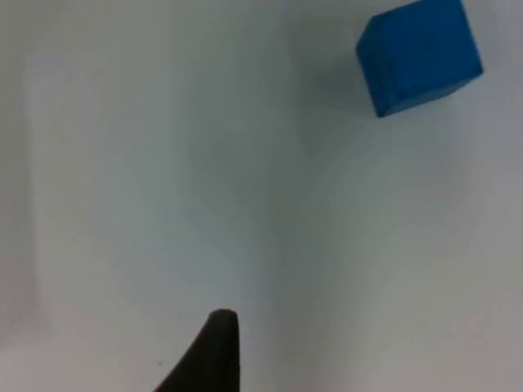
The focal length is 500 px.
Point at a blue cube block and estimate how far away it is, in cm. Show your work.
Location: (419, 55)
Endpoints: (363, 71), (473, 34)
Size in pixels = √((473 - 363)² + (71 - 34)²) = 116 px
True size ≈ 6.5 cm
Depth = focal length × true size / size in pixels = 500 × 6.5 / 116 = 28.0 cm
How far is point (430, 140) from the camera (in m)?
0.32
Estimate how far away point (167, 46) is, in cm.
32.8
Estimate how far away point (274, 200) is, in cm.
32.5
